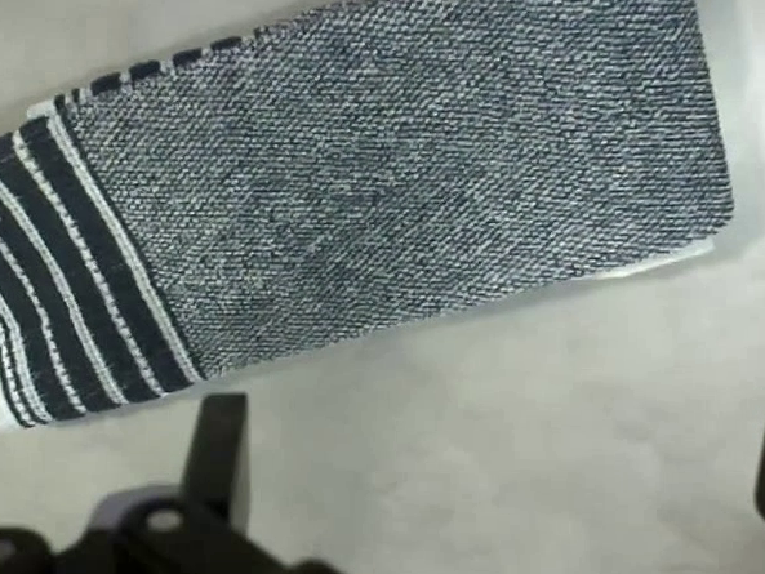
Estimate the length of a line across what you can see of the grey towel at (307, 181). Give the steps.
Physical span ≈ 15.4 cm
Edges: (260, 28), (356, 336)
Span in pixels = sqrt((356 - 260)^2 + (336 - 28)^2) = 323 px
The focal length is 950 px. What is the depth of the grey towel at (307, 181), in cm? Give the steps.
Depth = focal length * physical span / span in pixels = 950 * 15.4 / 323 = 45.3 cm
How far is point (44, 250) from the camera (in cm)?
45.8
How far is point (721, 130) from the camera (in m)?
0.442
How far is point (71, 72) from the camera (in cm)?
44.0
